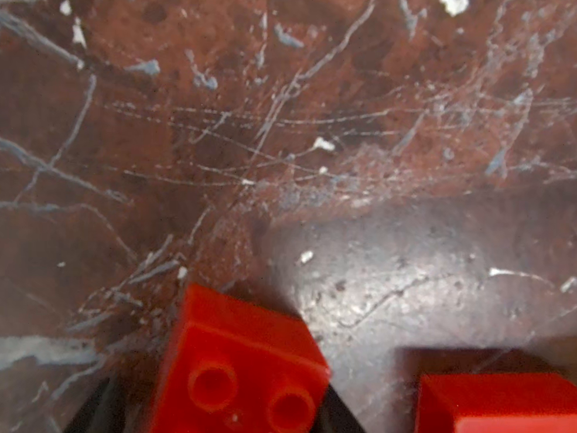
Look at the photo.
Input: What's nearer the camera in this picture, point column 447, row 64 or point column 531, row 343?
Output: Point column 447, row 64
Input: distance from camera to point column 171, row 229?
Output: 9.2 centimetres
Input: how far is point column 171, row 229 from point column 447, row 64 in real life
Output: 7.5 centimetres
